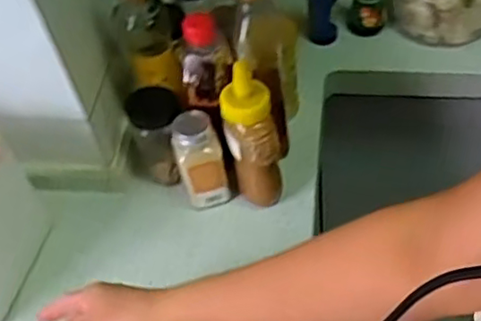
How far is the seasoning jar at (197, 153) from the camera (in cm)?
71.1
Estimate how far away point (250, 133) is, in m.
0.658
